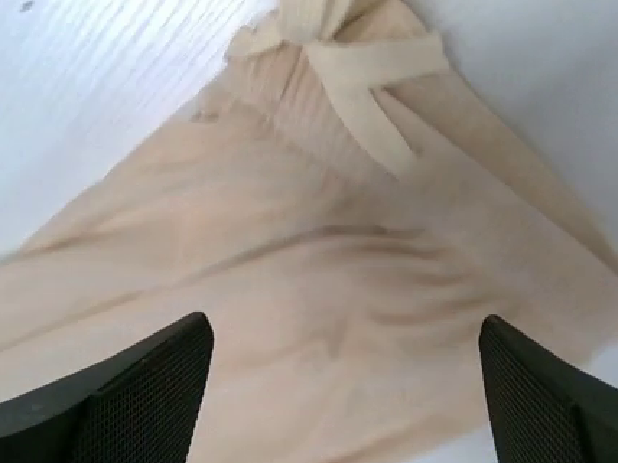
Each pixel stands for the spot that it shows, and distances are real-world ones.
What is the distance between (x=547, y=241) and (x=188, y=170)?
0.15m

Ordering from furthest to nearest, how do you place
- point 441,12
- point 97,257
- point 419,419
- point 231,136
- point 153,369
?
point 419,419 > point 97,257 > point 231,136 > point 441,12 > point 153,369

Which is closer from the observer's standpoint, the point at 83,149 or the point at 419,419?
the point at 83,149

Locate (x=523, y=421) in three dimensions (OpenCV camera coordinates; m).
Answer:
(0.041, 0.037, 0.104)

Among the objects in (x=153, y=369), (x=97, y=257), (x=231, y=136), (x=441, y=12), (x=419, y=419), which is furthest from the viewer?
(x=419, y=419)

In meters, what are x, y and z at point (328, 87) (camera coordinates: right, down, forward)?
(0.007, -0.052, 0.209)

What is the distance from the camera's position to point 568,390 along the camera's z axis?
89mm

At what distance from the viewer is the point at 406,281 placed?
24.2cm

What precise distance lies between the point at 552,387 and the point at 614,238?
159 millimetres

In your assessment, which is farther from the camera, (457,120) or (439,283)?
(439,283)

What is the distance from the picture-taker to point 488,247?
23.0 cm

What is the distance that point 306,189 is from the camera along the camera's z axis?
0.23m

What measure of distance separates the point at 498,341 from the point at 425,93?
0.364 ft

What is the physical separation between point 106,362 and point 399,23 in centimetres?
14.7

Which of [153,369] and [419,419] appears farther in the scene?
[419,419]

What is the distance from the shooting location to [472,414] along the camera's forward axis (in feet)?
0.90

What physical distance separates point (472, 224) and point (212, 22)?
0.12 meters

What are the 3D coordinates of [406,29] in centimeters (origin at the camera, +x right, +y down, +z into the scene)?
(3.4, -7.0, 19.7)

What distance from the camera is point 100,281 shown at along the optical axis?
258 mm

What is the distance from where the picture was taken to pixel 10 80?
0.727ft

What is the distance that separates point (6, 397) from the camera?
0.976 feet

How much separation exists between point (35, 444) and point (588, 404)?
0.08 metres

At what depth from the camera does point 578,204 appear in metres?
0.22
